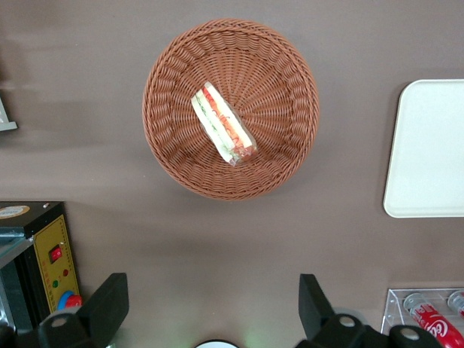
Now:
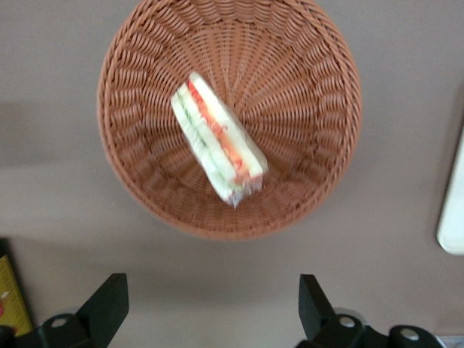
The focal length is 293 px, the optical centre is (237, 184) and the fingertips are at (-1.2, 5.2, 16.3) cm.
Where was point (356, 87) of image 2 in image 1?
[315, 93]
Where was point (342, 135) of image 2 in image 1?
[307, 126]
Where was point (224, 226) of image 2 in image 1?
[226, 190]
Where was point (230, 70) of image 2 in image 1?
[232, 81]
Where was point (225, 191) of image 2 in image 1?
[228, 156]
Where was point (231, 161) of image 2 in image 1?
[231, 138]
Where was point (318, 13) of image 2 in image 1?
[289, 46]
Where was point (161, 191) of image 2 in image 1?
[182, 164]
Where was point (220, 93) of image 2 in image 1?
[225, 96]
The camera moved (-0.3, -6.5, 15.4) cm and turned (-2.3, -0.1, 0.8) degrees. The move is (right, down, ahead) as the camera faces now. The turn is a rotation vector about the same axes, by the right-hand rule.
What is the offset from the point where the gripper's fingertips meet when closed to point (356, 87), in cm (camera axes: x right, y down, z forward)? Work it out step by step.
In image 1: (315, 93)
Lens distortion: small
Corrected for the turn = (315, 93) rotated by (2.3, 0.1, -0.8) degrees = (315, 79)
Shift in x = 315 - 356 = -41 px
Pixels from centre = 315 - 237 = 78 px
Depth = (focal length · move right - pixels from centre · move ahead) / shift = (293 · (-0.3) - 78 · 15.4) / (-41) = (-87.9 - 1201.2) / (-41) = -1289.1 / (-41) = 31.4 cm
Right of the camera = (x - centre x) · depth / focal length = (356 - 237) · 31.4 / 293 = 12.8 cm
Down from the camera = (y - centre y) · depth / focal length = (87 - 184) · 31.4 / 293 = -10.4 cm
Offset = (right, down, depth) - fingertips = (12.8, -10.4, 31.4) - (-1.2, 5.2, 16.3) = (14.0, -15.6, 15.1) cm
Is that point where the fingertips would close? no
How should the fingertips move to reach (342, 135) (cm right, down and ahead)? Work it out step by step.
In image 1: (307, 126)
Lens distortion: small
Corrected for the turn = (307, 126) rotated by (2.3, 0.1, -0.8) degrees = (307, 113)
Shift in x = 307 - 342 = -35 px
Pixels from centre = 307 - 237 = 70 px
Depth = (focal length · move right - pixels from centre · move ahead) / shift = (293 · (-0.3) - 70 · 15.4) / (-35) = (-87.9 - 1078) / (-35) = -1165.9 / (-35) = 33.3 cm
Right of the camera = (x - centre x) · depth / focal length = (342 - 237) · 33.3 / 293 = 11.9 cm
Down from the camera = (y - centre y) · depth / focal length = (135 - 184) · 33.3 / 293 = -5.6 cm
Offset = (right, down, depth) - fingertips = (11.9, -5.6, 33.3) - (-1.2, 5.2, 16.3) = (13.1, -10.8, 17.0) cm
Is that point where the fingertips would close? no
